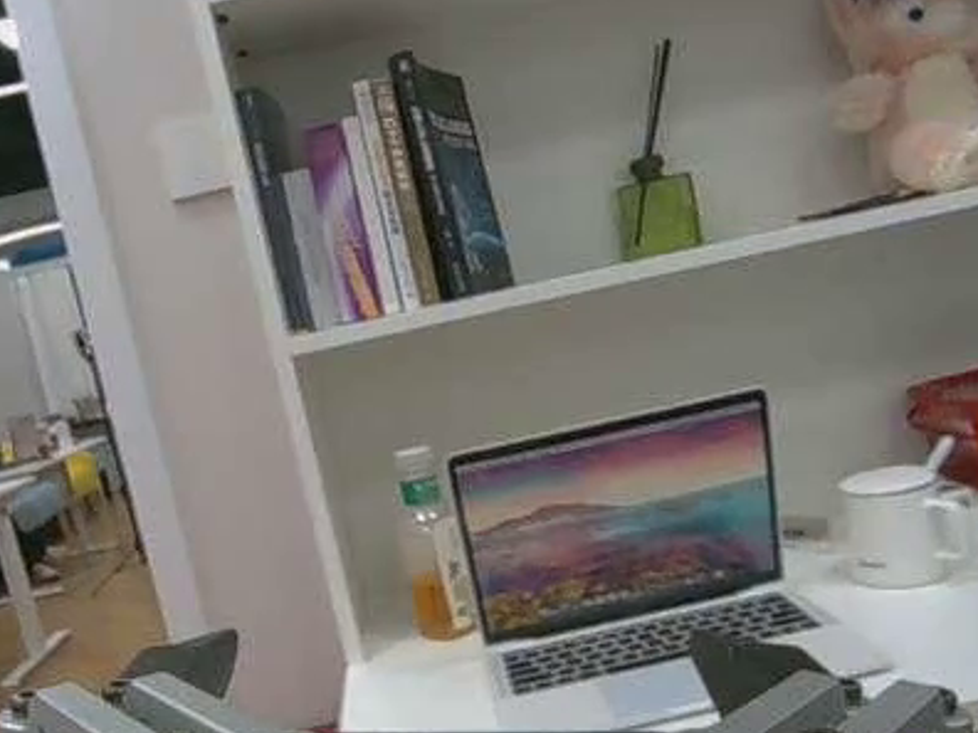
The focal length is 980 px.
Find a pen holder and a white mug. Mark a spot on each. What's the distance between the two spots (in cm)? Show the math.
Pen holder: at (672, 228), depth ≈ 113.9 cm
White mug: at (910, 534), depth ≈ 86.4 cm
Offset in the image plane ≈ 35.7 cm
Depth offset = 113.9 - 86.4 = 27.5 cm
Straight-line distance = √(offset in the image plane² + depth offset²) = √(35.7² + 27.5²) = 45.1 cm
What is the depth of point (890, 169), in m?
1.061
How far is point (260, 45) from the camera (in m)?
1.066
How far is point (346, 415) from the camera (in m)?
1.192
